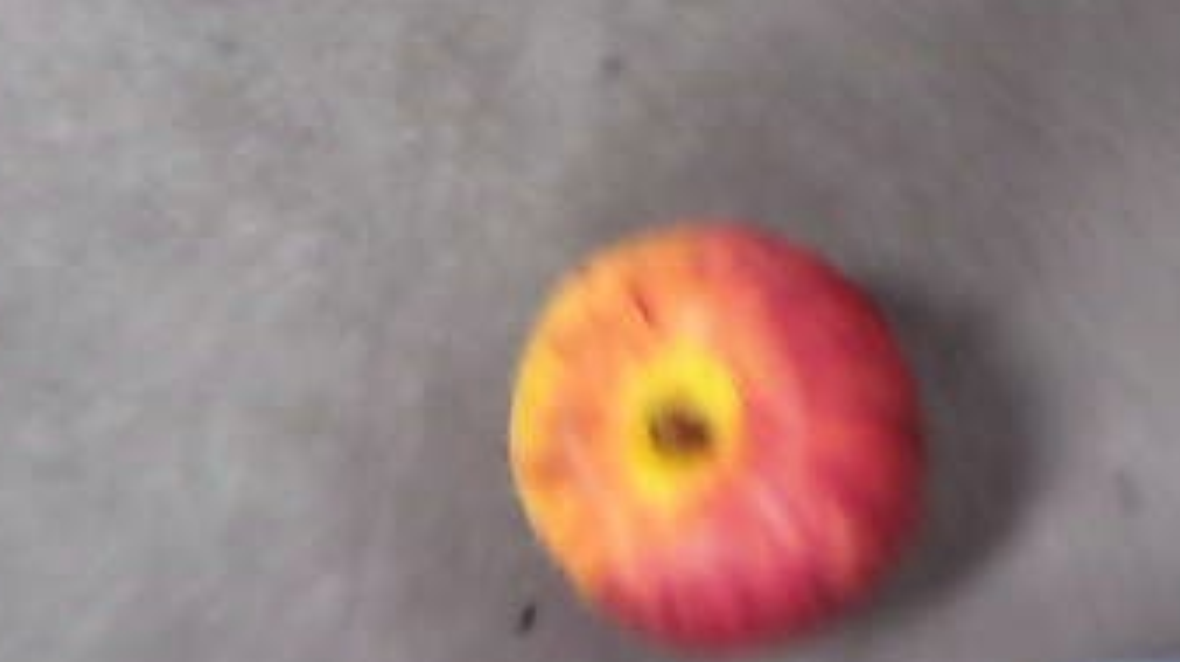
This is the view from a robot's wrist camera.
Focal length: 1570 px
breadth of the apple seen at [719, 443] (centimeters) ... 6.9
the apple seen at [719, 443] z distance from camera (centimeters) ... 25.3
